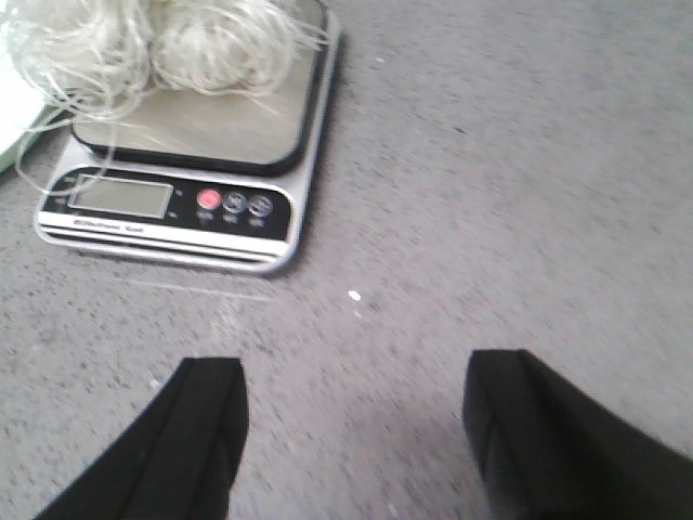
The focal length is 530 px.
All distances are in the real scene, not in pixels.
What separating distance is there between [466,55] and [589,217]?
0.149 m

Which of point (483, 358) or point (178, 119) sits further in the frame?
point (178, 119)

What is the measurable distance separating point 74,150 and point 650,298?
34.0 cm

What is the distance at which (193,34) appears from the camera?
0.966 feet

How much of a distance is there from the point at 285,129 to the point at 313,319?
0.363 feet

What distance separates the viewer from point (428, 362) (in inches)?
10.94

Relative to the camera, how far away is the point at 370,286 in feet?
0.982

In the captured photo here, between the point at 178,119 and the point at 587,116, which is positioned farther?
the point at 587,116

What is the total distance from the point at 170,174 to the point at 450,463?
0.713 ft

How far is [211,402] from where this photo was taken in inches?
3.58

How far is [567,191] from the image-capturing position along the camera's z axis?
32.8cm

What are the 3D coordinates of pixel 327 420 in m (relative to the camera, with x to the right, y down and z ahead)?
(-0.008, 0.086, 0.265)

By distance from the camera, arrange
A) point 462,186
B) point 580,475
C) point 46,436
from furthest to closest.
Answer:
point 462,186 > point 46,436 > point 580,475

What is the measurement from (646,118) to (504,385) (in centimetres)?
33.0

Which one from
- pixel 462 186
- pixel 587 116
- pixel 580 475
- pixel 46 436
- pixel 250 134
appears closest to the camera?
pixel 580 475

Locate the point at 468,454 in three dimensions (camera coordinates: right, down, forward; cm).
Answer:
(6.0, 9.9, 25.6)

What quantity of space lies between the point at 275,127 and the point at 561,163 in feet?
0.590

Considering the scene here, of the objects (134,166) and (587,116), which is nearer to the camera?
(134,166)

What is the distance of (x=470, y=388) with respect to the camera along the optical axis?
10.3cm

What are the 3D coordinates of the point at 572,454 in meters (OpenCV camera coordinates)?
(0.033, 0.030, 0.078)

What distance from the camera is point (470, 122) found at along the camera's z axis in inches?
14.01

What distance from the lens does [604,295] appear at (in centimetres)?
29.4

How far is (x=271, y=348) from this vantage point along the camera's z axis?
0.283 m
